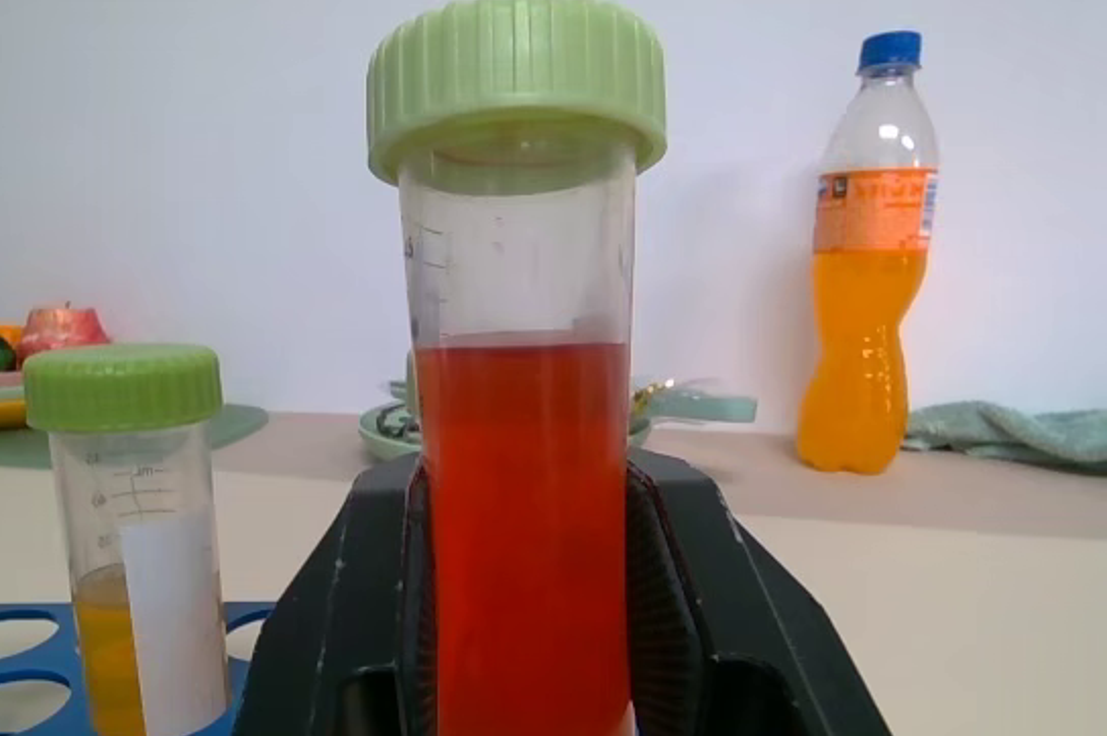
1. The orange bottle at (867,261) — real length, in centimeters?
Probably 25.1 centimeters.
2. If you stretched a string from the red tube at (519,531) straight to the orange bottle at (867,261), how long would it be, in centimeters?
Close to 46.2 centimeters.
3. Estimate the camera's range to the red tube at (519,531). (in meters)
I'd say 0.084 meters.
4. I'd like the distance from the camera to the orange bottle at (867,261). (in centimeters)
Approximately 46.3 centimeters.
